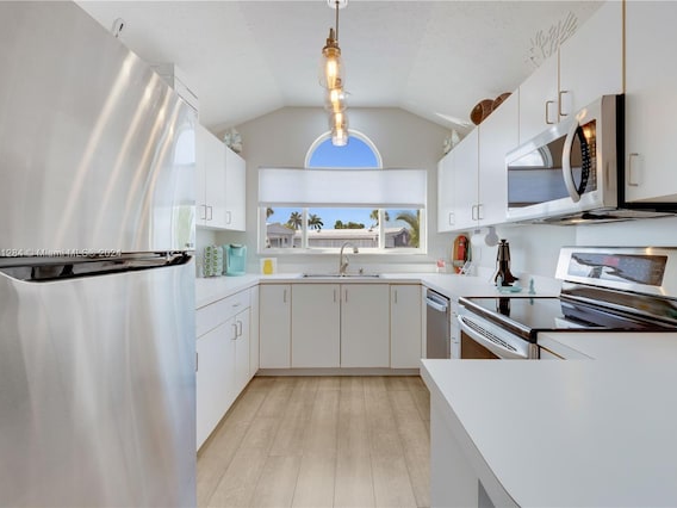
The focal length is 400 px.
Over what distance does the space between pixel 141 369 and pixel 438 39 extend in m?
2.61

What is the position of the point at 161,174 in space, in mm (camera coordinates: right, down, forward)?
(-474, -213, 1076)

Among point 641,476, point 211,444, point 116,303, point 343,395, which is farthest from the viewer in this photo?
point 343,395

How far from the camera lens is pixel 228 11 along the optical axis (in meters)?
2.37

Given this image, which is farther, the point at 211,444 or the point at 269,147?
the point at 269,147

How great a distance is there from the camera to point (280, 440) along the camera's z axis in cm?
232

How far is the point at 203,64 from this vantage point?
2.79 m

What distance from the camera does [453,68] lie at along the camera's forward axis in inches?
113

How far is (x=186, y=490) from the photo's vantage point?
1249 millimetres

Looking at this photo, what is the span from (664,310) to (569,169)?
603mm

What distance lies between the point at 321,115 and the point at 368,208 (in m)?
1.09

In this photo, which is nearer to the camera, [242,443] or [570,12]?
[570,12]

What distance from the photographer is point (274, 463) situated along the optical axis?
6.82 feet

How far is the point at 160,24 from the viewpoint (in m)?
2.25

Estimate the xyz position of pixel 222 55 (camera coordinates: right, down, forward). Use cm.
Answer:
(-80, -138, 277)

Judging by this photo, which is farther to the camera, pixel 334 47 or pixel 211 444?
pixel 211 444

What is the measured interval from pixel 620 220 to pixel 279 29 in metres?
2.33

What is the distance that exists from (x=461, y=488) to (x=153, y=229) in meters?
0.93

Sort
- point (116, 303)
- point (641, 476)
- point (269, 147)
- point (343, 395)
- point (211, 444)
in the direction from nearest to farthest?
point (641, 476) → point (116, 303) → point (211, 444) → point (343, 395) → point (269, 147)

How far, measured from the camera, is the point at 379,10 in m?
2.42

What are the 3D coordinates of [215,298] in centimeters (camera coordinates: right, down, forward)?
(-71, 26, 230)

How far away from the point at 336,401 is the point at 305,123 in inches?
108

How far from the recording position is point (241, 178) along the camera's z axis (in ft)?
12.9
